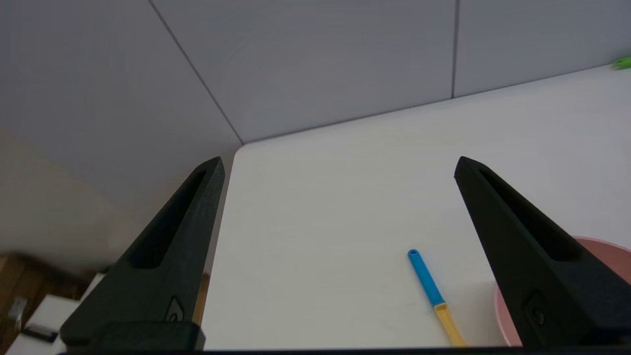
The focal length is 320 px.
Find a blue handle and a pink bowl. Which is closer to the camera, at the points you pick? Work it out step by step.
Blue handle: pixel (421, 270), depth ≈ 38.3 cm
Pink bowl: pixel (614, 255), depth ≈ 28.9 cm
Compare the depths: 28.9 < 38.3
Closer to the camera: pink bowl
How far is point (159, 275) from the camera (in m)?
0.072
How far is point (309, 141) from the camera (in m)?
0.593
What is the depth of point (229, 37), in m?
0.466
